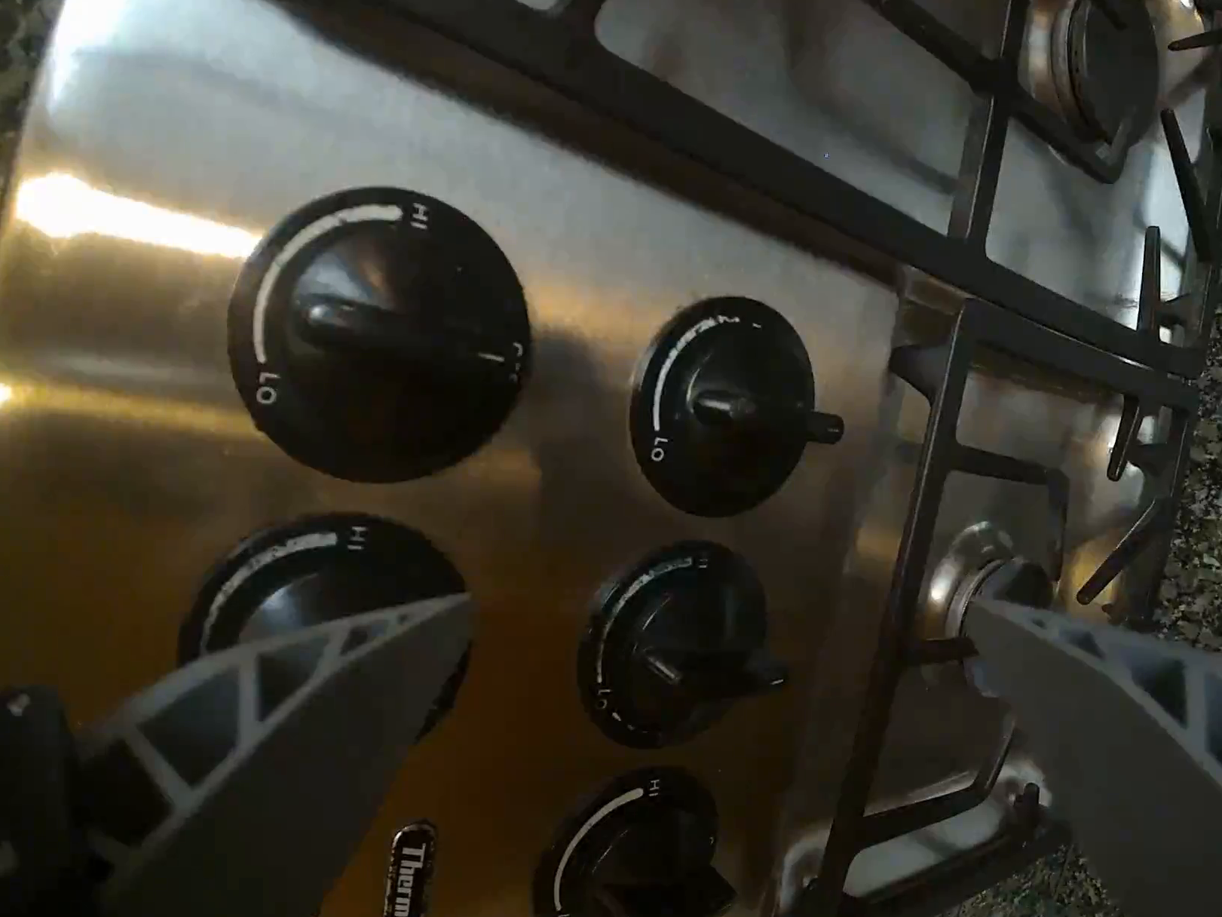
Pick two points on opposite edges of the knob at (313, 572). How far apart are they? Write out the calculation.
True span ~ 5.4 cm
Edges: (193, 603), (431, 543)
Span in pixels = sqrt((431 - 193)**2 + (603 - 543)**2) = 245 px
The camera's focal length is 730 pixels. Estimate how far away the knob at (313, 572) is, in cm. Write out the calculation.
Depth = focal length * true span / span in pixels = 730 * 5.4 / 245 = 16.1 cm
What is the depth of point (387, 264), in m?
0.158
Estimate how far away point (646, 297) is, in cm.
20.8
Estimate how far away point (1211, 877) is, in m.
0.058
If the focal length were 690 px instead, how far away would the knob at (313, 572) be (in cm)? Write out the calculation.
Depth = focal length * true span / span in pixels = 690 * 5.4 / 245 = 15.2 cm
